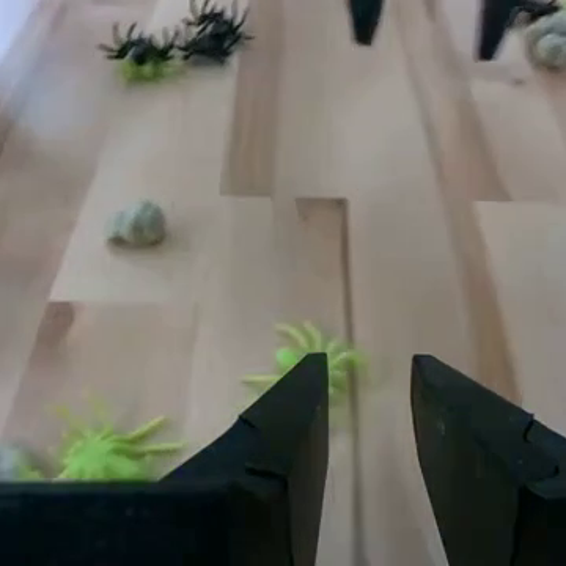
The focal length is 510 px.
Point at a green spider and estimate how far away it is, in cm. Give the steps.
Location: (102, 455)
Edge pixels: (64, 445), (172, 452)
Apparent span = √((172 − 64)² + (452 − 445)²) = 108 px
Real span ≈ 2.5 cm
Distance from the camera = focal length × real span ÷ apparent span = 510 × 2.5 ÷ 108 = 11.8 cm
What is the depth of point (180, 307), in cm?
14.5
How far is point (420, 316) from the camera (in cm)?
14.7
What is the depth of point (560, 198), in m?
0.179
